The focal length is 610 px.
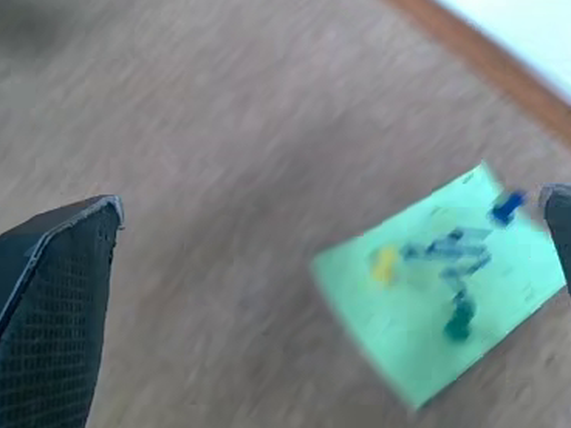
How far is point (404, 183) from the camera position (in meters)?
0.22

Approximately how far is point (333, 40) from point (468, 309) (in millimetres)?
127

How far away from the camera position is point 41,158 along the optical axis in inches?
8.26

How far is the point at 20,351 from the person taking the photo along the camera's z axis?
66 millimetres

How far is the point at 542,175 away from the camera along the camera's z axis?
0.23 meters

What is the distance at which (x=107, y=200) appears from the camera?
0.10m

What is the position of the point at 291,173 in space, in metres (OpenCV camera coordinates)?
(0.002, -0.015, 0.218)

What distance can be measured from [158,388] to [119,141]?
9.1cm

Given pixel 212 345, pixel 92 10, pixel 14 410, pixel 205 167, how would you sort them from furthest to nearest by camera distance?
pixel 92 10
pixel 205 167
pixel 212 345
pixel 14 410

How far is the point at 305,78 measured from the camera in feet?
0.80

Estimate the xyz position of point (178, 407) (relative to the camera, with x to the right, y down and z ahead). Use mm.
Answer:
(-30, 54, 172)

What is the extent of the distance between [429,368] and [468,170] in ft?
0.26

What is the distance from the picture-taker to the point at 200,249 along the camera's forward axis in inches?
7.81

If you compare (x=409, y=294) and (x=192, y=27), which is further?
(x=192, y=27)

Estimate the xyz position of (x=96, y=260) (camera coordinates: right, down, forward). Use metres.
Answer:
(-0.028, 0.007, 0.091)

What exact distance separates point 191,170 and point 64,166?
0.04 metres

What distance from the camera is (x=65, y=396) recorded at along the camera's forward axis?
0.08 meters

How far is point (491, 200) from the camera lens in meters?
0.22

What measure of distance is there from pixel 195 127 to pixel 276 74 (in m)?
0.04

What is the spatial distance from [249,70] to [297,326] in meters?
0.11

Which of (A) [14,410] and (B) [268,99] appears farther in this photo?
(B) [268,99]

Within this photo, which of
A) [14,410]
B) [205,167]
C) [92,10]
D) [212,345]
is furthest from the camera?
[92,10]

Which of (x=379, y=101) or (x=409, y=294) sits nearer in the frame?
(x=409, y=294)
